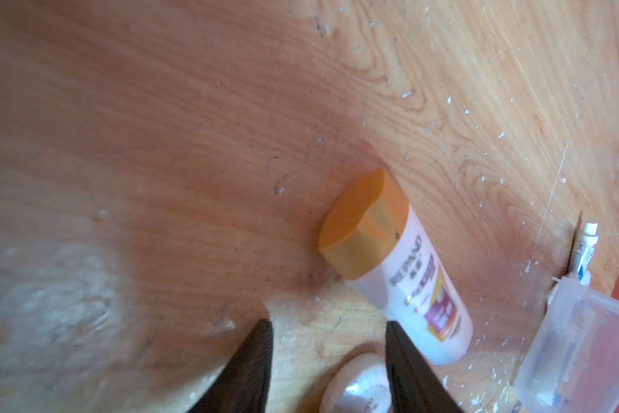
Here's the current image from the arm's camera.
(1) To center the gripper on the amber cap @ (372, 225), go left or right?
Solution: Right
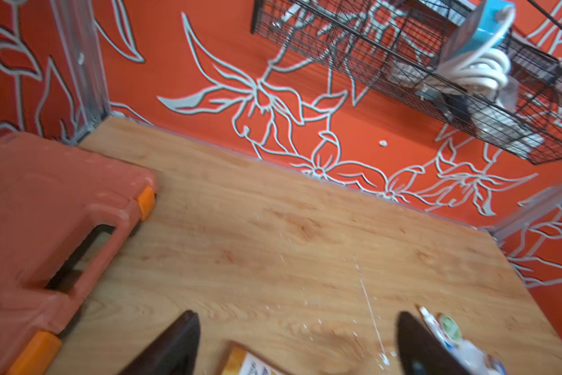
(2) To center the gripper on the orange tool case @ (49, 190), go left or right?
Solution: Left
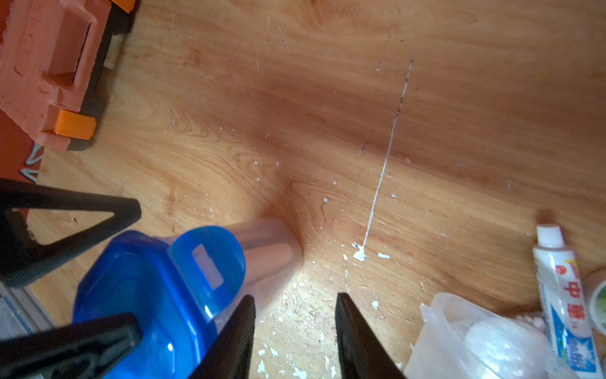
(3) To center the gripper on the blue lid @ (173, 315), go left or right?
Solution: Left
